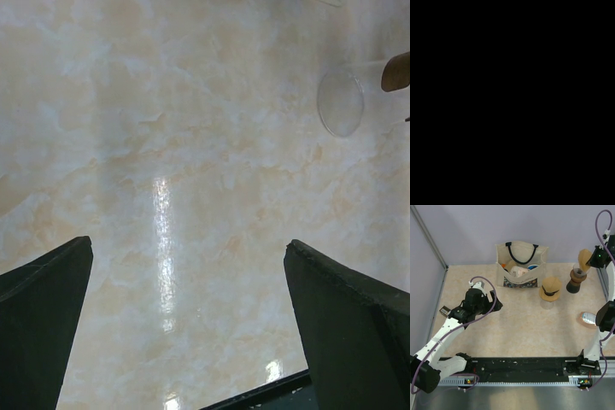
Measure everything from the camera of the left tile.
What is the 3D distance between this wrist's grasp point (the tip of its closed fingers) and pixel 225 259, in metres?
0.221

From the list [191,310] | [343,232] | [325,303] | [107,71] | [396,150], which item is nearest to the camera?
[325,303]

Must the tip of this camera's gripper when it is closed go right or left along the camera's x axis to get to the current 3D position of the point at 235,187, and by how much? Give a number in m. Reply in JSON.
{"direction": "right", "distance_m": 0.041}

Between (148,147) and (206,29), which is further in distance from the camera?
(206,29)

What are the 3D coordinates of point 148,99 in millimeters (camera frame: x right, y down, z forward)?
(-53, -99, 309)

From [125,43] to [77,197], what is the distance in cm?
14.6

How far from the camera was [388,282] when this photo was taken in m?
0.506

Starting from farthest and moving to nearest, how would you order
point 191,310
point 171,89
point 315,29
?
1. point 315,29
2. point 191,310
3. point 171,89

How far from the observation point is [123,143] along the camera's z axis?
0.301 meters

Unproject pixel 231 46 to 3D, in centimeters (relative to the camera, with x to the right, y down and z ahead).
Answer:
(2.7, -16.6, 34.9)

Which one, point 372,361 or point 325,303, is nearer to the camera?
point 372,361

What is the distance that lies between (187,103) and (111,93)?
76 mm

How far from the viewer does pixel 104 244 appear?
0.979ft

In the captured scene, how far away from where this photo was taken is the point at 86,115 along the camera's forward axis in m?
0.283

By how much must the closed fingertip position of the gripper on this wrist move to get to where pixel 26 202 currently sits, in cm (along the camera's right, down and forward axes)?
(-13.8, -2.1, 11.5)

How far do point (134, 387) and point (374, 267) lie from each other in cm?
36.4

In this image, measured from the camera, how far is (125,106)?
300mm

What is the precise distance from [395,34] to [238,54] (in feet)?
0.888

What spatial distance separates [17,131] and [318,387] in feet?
0.874

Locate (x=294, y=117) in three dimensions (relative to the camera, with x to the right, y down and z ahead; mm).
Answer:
(104, -103, 397)

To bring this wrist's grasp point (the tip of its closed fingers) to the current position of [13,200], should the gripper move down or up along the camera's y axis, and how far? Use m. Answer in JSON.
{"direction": "up", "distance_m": 0.023}

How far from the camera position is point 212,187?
35.0 cm

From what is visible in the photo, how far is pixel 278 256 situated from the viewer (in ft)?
1.313

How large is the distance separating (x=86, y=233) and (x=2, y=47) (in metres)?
0.163

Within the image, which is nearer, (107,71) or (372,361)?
(372,361)

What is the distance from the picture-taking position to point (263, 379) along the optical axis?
40.2cm

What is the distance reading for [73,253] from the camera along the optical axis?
124mm
